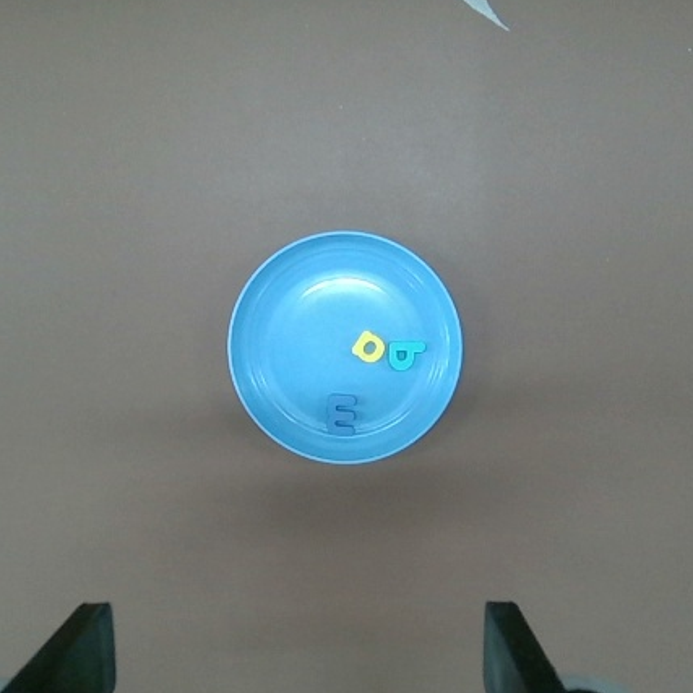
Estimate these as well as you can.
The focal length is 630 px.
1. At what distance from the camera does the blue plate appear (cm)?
I'd estimate 54.8 cm.
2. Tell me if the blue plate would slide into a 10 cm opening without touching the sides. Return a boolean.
False
